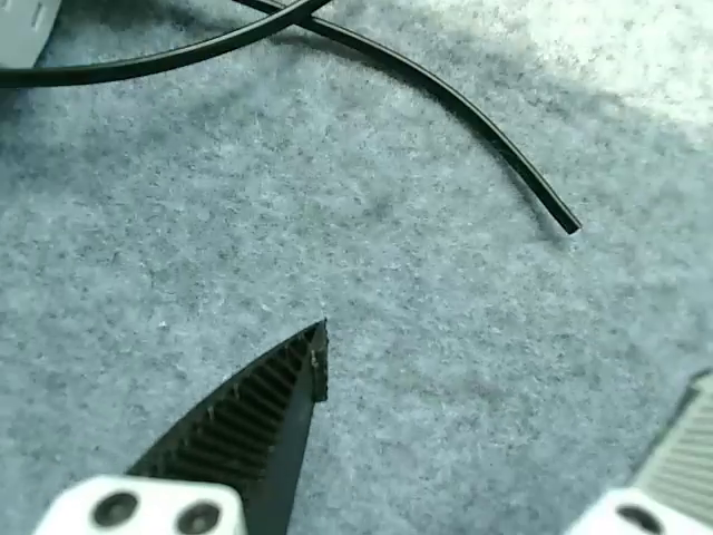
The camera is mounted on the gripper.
Which has the larger distance to the camera, the spot at (326, 450) or the spot at (186, 57)? -> the spot at (326, 450)
What is the Euclidean distance between the spot at (363, 194) and the spot at (618, 240)? -> 3.0 in
What is the distance between the camera and the spot at (618, 240)? -> 5.8 in
does the camera sit more than 3.9 in from the spot at (445, 181)
(yes/no) -> yes
How far does the spot at (564, 457) lie from the point of view of this shot? -> 6.0 in
Tell me the distance between the camera and the spot at (363, 194). -> 5.8 in
